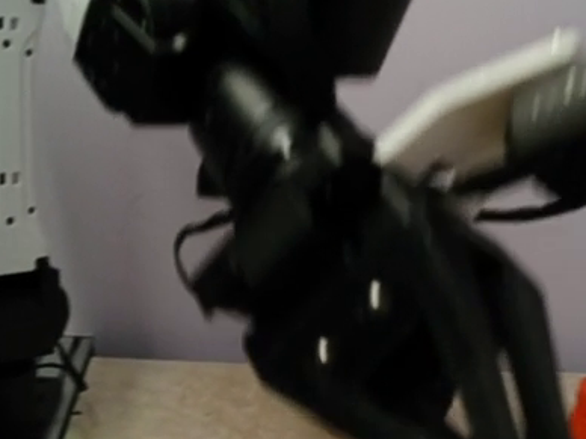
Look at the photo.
Prompt: Measured from the camera, is the point at 364,0 farther than the point at 71,343? Yes or no?
Response: no

Prompt: At what distance from the camera does the point at 354,83 appear in mm?
Response: 768 mm

Prompt: Estimate, in the real 3D scene, the distance from the point at 456,172 to the point at 354,83. Use mm.
Response: 551 mm

Prompt: Along the viewing direction, how far away is the point at 456,172 in mm?
Response: 231 mm

Prompt: Work out how far the point at 580,302 is from the camera's viewpoint. Use mm.
Response: 858 mm

